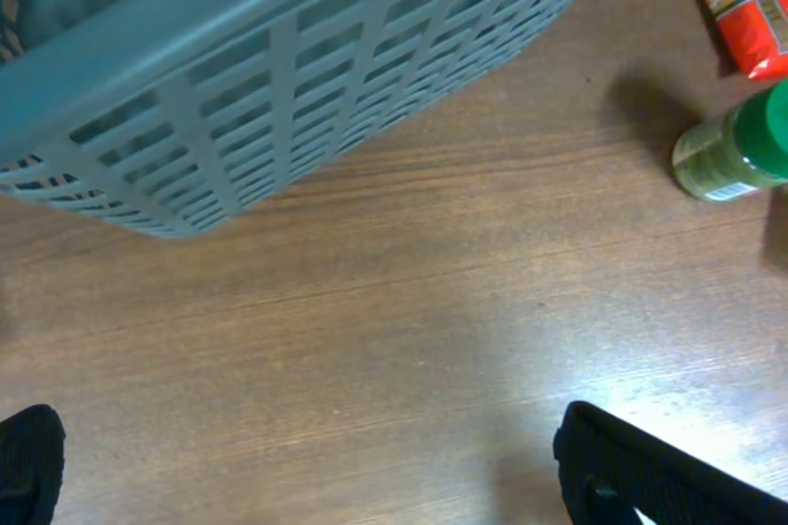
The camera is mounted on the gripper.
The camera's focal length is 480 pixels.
Tell me the sideways distance I'd have to cover to line up with the container @ (733, 152). Use cm. A rough figure will do. Tell me briefly.
29 cm right, approximately.

How far forward must the end effector still travel before its fingertips draw even with the container @ (733, 152), in cm? A rough figure will do. Tell me briefly.
About 27 cm, forward only.

